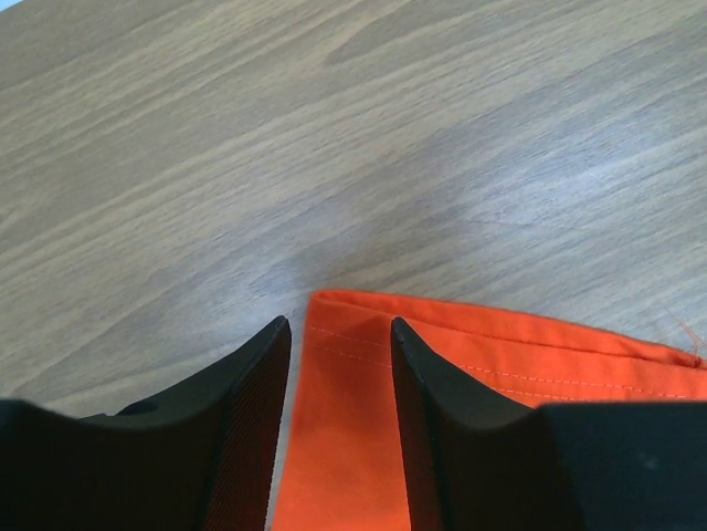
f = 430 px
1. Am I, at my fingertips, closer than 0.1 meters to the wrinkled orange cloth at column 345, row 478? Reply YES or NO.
YES
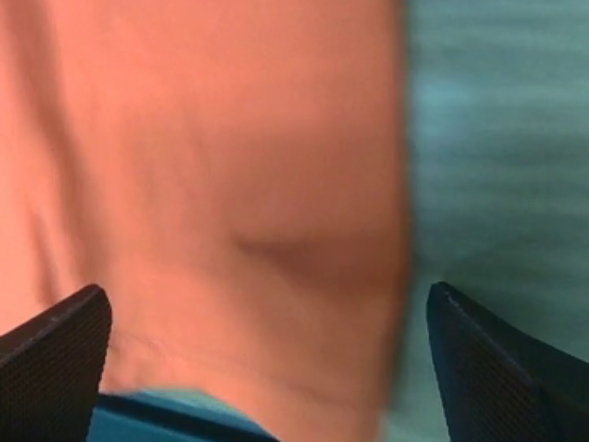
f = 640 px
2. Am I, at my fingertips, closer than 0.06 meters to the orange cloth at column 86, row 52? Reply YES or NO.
NO
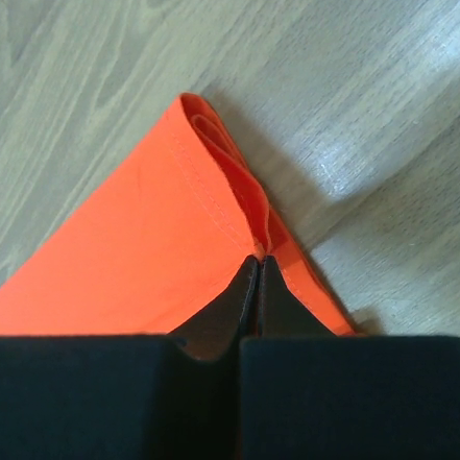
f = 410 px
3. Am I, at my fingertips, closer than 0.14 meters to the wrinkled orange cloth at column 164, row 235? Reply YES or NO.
YES
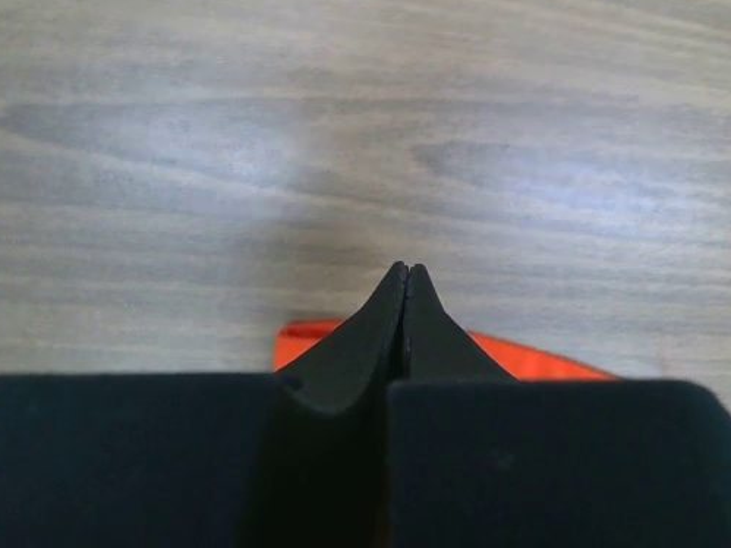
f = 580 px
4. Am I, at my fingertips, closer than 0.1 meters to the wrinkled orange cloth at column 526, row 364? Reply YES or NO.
YES
